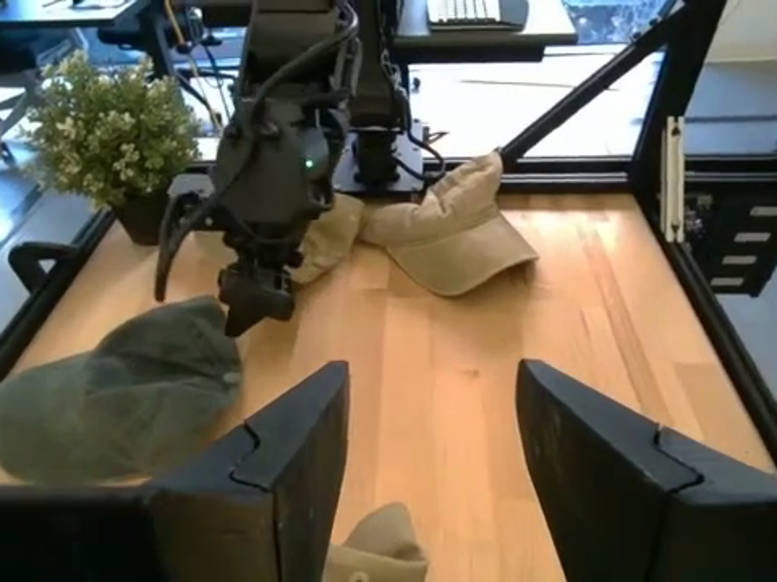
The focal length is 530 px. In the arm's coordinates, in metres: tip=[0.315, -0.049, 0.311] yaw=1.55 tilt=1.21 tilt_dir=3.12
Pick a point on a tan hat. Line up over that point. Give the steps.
Tan hat: pixel (381, 556)
Spot straight below the gripper: below the image
Offset right in the image ≈ -0.015 m
Offset up in the image ≈ 0.024 m
Image right, in the arm's axes = (cos(yaw), sin(yaw)) = (cos(1.55), sin(1.55)) = (0.021, 1.000)
Image up, in the arm's axes = (-sin(yaw), cos(yaw)) = (-1.000, 0.021)
Move = offset right × image right + offset up × image up = -0.015 × (0.021, 1.000) + 0.024 × (-1.000, 0.021) = (-0.024, -0.014) m
Goal = tip + move = (0.315, -0.049) + (-0.024, -0.014) = (0.291, -0.063) m
Distance to move = √((-0.024)² + (-0.014)²) = 0.028 m
Lined up before the move (within 0.02 m)? 0.028 ≥ 0.02, so no
